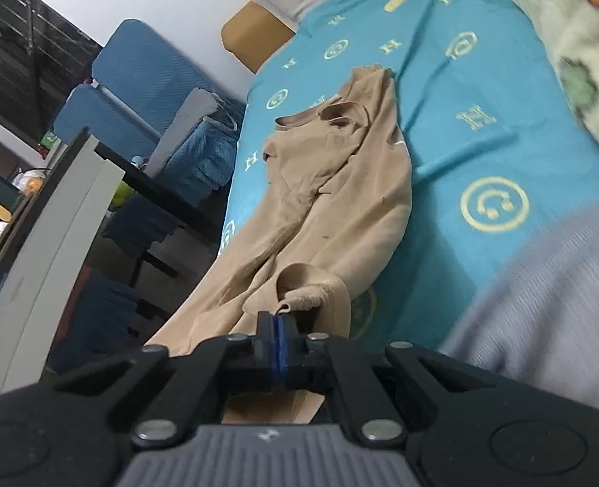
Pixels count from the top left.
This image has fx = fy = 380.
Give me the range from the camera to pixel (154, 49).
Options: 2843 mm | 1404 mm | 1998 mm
1404 mm
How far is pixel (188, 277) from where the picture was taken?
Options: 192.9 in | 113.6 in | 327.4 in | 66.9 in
66.9 in
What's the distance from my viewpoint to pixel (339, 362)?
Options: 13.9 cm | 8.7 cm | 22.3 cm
8.7 cm
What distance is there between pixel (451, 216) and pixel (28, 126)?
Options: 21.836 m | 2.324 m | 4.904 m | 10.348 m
2.324 m
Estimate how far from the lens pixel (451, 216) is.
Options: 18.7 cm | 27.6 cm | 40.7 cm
40.7 cm
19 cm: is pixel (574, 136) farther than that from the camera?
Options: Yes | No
Yes
